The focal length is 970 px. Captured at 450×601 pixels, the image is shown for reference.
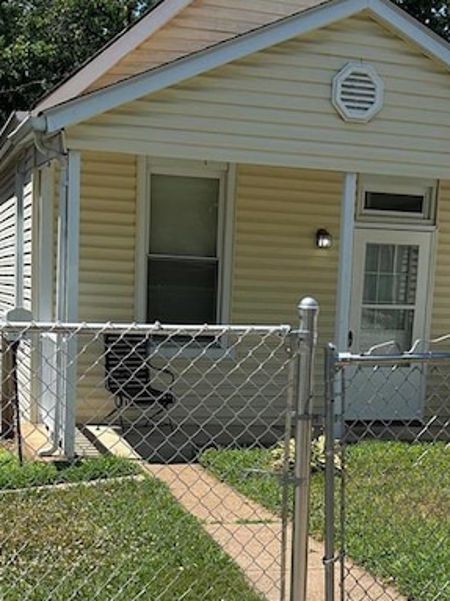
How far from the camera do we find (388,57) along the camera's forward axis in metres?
9.82

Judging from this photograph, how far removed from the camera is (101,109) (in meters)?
8.76

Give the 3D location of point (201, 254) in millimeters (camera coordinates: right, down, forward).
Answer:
(-262, -491, 10987)

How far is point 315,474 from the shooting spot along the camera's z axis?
8451 millimetres

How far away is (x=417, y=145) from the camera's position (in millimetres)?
9944

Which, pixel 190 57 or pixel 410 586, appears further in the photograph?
pixel 190 57

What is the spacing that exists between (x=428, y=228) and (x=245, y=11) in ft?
10.9

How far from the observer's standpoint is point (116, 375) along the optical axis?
413 inches

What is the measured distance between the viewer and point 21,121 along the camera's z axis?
9681 millimetres

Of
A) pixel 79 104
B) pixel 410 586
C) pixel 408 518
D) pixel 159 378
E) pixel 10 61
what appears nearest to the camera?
pixel 410 586

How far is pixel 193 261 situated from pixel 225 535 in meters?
5.10

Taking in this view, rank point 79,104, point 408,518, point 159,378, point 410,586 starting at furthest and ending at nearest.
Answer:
point 159,378 → point 79,104 → point 408,518 → point 410,586

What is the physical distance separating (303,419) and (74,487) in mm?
3776

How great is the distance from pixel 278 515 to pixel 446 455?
247cm

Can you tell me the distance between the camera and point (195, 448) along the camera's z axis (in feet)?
31.6

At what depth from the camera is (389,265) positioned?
1193cm

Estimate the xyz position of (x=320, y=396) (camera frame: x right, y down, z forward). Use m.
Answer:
(1.04, 1.05, 10.54)

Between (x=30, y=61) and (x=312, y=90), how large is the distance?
2191cm

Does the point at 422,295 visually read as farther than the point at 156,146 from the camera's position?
Yes

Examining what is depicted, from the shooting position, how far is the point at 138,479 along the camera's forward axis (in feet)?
25.5

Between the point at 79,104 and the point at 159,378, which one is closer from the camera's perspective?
the point at 79,104

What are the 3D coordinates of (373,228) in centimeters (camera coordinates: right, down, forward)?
(177, -84, 1175)

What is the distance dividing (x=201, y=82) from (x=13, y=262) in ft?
15.3
